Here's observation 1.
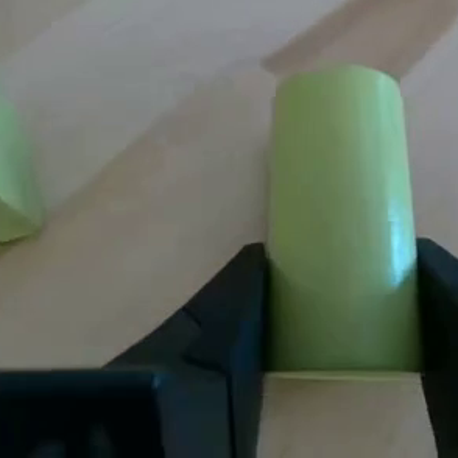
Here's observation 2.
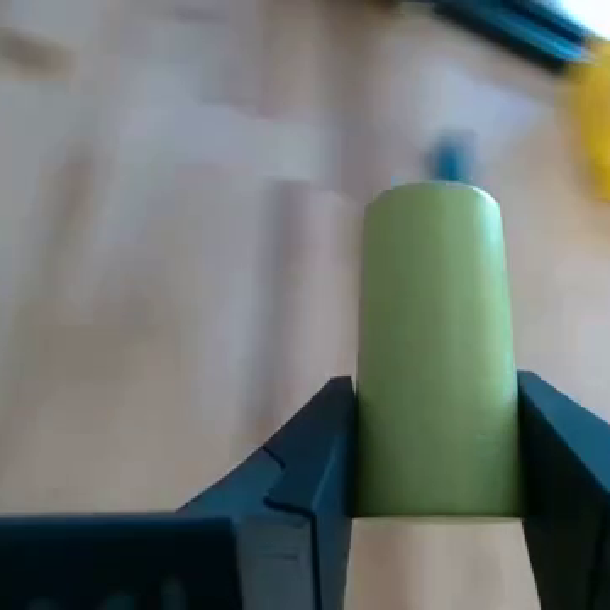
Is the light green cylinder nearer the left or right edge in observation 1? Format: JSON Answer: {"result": "right"}
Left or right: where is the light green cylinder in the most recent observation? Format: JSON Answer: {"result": "right"}
